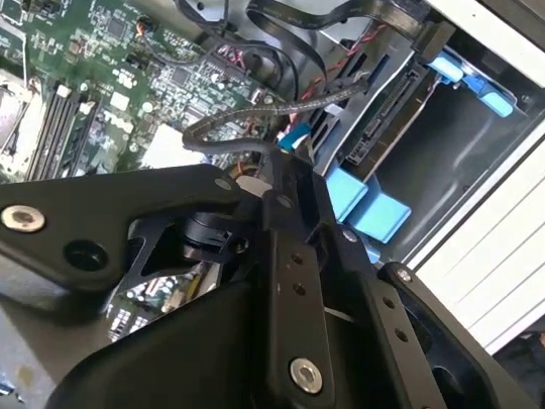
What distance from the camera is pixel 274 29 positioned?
0.22 m

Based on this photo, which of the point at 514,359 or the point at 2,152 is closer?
the point at 2,152

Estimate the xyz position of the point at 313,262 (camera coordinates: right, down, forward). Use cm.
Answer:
(1.0, 1.4, 9.7)

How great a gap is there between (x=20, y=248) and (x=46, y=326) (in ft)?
0.05

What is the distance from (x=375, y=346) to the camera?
8.1cm

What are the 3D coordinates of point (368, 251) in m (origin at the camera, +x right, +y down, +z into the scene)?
(0.055, 0.027, 0.229)

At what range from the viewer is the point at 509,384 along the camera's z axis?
0.09 meters

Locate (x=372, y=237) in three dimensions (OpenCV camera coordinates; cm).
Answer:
(5.9, 1.9, 23.3)

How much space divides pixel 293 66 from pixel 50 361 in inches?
11.67

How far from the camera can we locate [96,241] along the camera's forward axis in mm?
74

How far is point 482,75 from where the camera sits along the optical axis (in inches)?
7.28

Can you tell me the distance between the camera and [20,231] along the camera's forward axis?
68mm

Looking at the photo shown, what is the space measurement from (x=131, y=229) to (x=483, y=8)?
0.527ft

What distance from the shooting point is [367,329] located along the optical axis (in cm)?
8.7

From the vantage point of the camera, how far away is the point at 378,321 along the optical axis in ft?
0.28

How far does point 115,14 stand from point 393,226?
26.2 cm

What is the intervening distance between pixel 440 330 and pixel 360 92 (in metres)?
0.15

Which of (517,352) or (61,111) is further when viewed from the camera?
(517,352)

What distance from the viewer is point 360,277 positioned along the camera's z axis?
10.1 cm

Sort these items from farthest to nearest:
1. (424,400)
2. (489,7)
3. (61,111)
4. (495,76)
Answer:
1. (61,111)
2. (495,76)
3. (489,7)
4. (424,400)

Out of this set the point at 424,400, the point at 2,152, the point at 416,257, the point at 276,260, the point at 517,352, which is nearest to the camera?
the point at 424,400

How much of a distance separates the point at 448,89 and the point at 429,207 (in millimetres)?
96

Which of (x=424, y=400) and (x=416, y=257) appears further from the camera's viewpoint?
(x=416, y=257)
